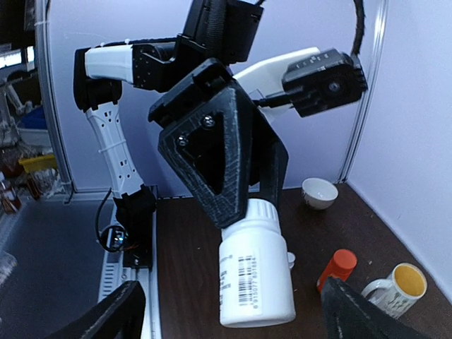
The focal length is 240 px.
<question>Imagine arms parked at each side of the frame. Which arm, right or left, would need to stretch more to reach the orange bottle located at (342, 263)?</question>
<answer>left</answer>
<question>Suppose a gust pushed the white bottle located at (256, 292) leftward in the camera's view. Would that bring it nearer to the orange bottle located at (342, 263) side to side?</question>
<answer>no</answer>
